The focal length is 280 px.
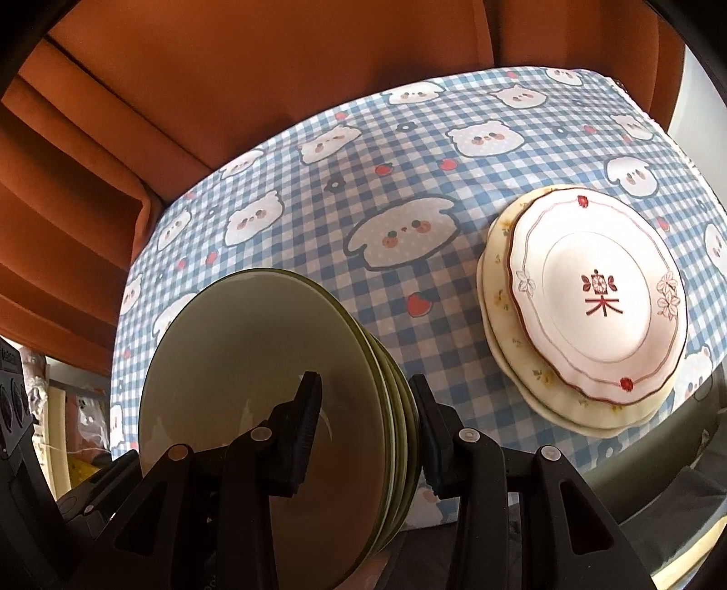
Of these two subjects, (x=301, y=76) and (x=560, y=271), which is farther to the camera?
(x=301, y=76)

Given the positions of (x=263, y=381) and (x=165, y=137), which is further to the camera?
(x=165, y=137)

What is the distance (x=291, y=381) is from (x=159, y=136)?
515mm

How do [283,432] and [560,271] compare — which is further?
[560,271]

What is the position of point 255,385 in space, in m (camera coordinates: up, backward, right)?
(-0.039, -0.137, -0.056)

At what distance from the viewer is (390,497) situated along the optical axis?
68 mm

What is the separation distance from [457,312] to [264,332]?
0.160m

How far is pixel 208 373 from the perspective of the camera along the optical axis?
4.98 inches

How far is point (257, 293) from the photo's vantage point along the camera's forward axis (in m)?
0.111

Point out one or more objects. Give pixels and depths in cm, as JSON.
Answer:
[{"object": "white patterned plate", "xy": [595, 290], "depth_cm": 16.5}, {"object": "cream plate", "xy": [513, 358], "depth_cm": 16.0}]

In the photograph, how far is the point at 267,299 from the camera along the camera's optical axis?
113 mm

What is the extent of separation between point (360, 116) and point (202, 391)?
451mm

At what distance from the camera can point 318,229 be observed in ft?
0.998

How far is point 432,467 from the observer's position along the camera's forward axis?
0.235 ft

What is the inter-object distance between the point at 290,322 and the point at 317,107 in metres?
0.474

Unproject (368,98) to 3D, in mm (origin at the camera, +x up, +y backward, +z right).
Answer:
(369, -382, 12)

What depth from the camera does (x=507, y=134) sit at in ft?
0.919

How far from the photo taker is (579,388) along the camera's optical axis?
0.130 metres
